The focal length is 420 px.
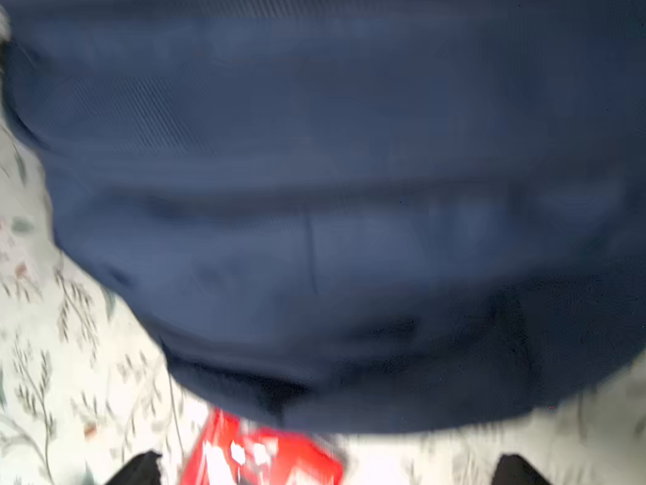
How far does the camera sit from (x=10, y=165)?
1.128 ft

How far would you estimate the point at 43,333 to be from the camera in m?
0.294

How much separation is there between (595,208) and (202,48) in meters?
0.113

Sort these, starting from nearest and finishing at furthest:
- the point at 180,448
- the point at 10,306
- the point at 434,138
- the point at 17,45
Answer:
the point at 434,138 → the point at 17,45 → the point at 180,448 → the point at 10,306

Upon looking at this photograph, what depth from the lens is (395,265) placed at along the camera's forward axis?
0.118 meters

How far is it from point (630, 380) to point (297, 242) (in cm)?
15.5

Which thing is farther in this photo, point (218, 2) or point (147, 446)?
point (147, 446)

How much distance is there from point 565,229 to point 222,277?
0.101 meters

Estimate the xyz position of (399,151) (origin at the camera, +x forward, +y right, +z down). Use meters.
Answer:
(0.101, 0.019, -0.021)

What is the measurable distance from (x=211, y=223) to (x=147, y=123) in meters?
0.031

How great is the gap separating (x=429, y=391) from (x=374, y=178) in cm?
8.2

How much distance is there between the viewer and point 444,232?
11.3 centimetres

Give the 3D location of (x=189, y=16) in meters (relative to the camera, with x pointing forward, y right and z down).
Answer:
(0.108, -0.034, -0.055)

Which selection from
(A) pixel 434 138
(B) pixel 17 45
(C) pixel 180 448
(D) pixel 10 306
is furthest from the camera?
(D) pixel 10 306

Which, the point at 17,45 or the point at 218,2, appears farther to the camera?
the point at 17,45

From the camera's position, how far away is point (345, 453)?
0.680 ft

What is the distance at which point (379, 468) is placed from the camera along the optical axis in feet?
0.656

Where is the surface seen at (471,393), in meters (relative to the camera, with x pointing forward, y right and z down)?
(0.147, 0.053, 0.050)

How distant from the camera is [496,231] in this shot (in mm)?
112

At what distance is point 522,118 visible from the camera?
0.097 meters

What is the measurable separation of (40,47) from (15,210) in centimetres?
25.5

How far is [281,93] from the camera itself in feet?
0.345

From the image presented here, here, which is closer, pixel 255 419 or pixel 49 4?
pixel 49 4
